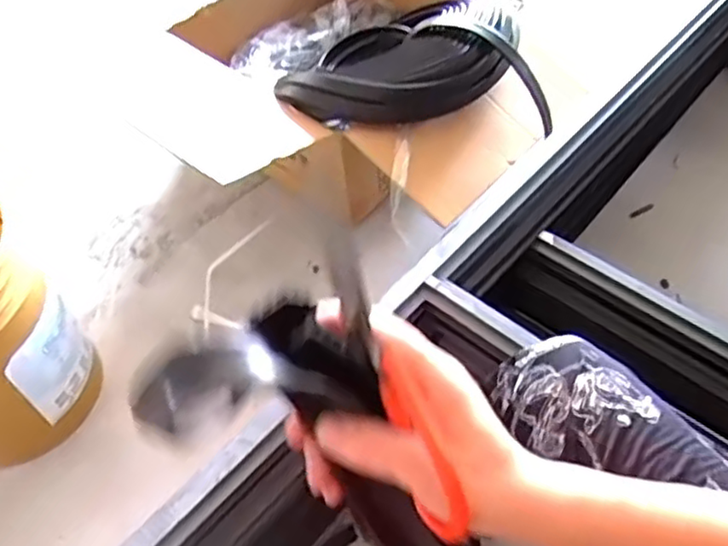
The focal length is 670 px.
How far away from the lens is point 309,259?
4.300 feet

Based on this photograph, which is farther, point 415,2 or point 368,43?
point 415,2

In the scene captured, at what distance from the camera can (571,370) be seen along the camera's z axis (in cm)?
52.1

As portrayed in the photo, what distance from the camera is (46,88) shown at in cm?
157.6

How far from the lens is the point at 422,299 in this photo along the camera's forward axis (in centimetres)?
76.8

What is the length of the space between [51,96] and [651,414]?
1508mm

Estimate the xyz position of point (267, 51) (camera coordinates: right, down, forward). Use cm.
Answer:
(-21.4, -49.2, 149.0)

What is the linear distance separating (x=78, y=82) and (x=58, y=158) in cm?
20.1

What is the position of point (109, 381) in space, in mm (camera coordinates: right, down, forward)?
(-468, 200, 1255)

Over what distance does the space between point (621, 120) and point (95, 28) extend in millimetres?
1265

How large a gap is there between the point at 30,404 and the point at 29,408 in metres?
0.010

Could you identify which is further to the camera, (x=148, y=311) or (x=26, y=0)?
(x=26, y=0)

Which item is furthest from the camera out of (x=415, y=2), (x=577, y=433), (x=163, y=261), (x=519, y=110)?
(x=415, y=2)

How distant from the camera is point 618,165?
108.6 cm

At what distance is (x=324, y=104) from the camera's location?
3.763 feet

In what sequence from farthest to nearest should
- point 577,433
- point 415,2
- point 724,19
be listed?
1. point 415,2
2. point 724,19
3. point 577,433

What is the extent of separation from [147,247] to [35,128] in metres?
0.440

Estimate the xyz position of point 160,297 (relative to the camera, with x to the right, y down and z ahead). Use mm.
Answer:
(-392, 48, 1310)

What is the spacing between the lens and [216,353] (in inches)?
11.71

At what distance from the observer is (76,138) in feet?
4.900

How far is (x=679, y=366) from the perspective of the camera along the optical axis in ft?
2.733

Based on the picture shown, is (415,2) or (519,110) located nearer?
(519,110)

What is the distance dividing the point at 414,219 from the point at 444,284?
1.194ft
